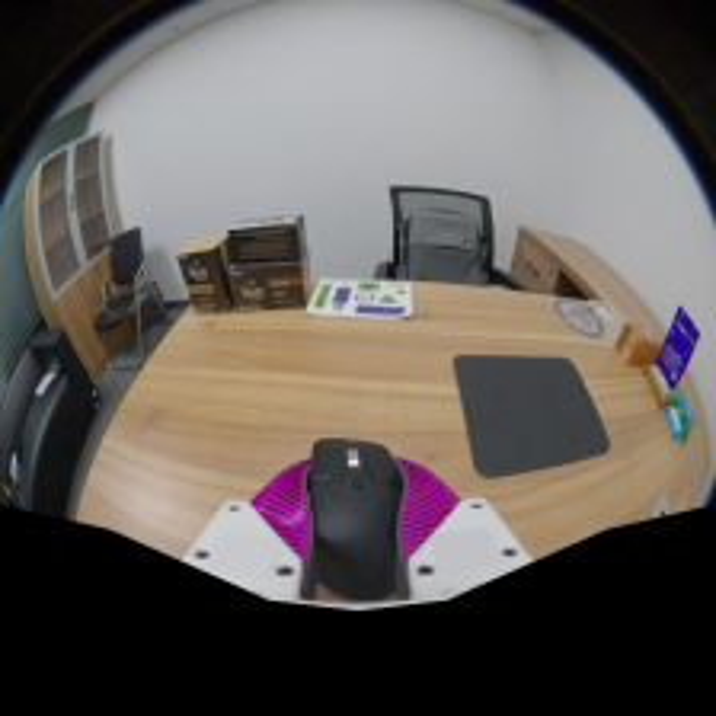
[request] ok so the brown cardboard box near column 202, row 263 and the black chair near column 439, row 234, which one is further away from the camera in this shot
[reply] The black chair.
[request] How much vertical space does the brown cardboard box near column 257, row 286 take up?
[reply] 9.1 cm.
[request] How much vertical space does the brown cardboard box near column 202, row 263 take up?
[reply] 14.9 cm.
